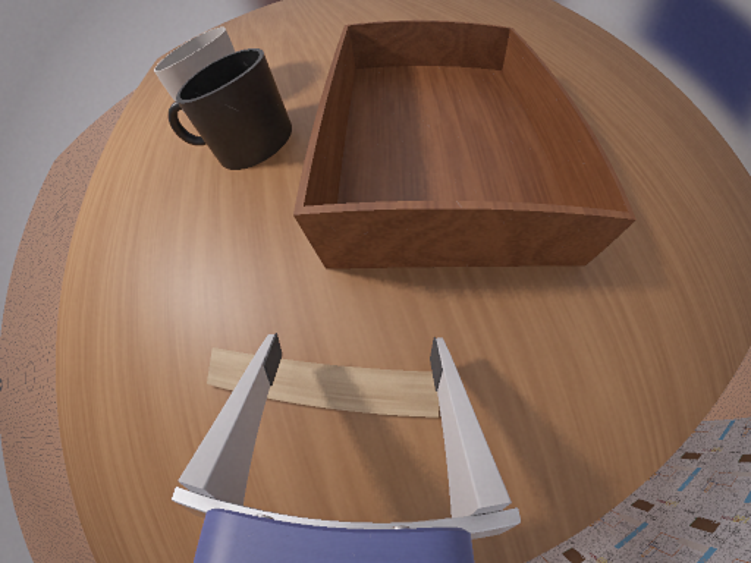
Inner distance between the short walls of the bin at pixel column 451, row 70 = 24cm
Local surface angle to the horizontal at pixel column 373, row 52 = 90 degrees
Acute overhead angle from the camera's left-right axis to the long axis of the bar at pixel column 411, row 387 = 5 degrees
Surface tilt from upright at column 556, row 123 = 0 degrees
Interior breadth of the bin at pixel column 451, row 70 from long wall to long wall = 17cm
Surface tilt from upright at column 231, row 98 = 0 degrees
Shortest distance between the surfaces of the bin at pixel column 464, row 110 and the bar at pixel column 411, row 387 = 6cm
